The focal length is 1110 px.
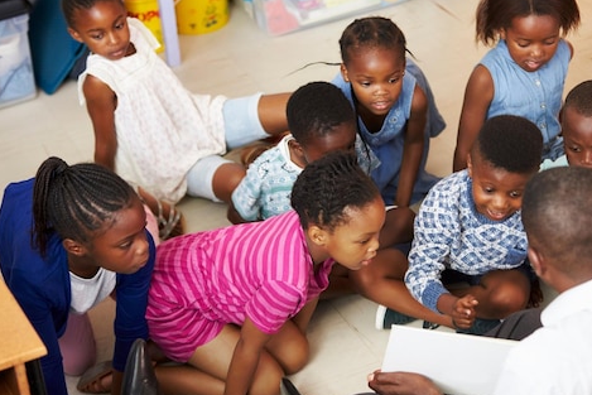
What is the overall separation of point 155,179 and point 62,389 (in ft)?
3.16

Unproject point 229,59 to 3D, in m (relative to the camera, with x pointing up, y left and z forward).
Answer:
(0.46, 0.22, 3.73)

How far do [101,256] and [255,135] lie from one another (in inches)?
45.2

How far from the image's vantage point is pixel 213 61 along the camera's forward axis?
3.73 metres

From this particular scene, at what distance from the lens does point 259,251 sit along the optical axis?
7.44 feet

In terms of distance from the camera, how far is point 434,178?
294cm

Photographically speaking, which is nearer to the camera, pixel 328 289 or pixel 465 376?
pixel 465 376

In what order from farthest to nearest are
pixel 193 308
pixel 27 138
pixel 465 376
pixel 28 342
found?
1. pixel 27 138
2. pixel 193 308
3. pixel 465 376
4. pixel 28 342

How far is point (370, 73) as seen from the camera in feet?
8.41

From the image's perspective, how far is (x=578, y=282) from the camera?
1536mm

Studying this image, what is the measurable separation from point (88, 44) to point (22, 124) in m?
0.68

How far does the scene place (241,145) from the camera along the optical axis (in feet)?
10.4

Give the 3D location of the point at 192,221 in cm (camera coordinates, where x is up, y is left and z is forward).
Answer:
(-6, 28, 299)

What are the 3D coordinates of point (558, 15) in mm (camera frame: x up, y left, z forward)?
(435, -628, 2650)

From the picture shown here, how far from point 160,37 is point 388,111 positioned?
1.31 metres

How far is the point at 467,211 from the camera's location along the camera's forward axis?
2400mm

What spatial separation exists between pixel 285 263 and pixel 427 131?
79 centimetres

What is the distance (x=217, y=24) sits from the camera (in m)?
3.93

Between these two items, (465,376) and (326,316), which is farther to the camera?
(326,316)

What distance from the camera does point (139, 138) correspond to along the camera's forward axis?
2958 mm

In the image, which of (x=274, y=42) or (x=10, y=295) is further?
(x=274, y=42)

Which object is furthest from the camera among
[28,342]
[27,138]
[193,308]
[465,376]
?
[27,138]

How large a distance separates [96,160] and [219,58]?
0.90 m
